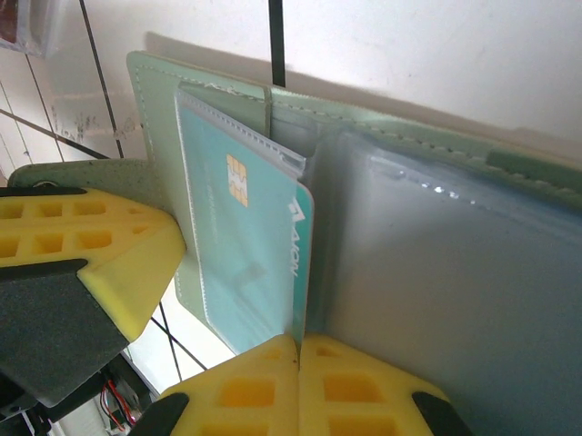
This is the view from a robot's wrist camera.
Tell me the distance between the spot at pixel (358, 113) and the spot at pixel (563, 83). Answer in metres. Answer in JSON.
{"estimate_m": 0.031}

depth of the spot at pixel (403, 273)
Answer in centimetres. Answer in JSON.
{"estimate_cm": 6.7}

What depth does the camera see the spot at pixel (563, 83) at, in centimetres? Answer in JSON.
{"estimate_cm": 4.5}

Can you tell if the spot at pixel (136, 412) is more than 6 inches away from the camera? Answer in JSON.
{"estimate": true}

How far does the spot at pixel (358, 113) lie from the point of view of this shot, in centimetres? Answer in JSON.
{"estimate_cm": 6.7}

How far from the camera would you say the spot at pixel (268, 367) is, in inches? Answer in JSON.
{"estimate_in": 2.9}

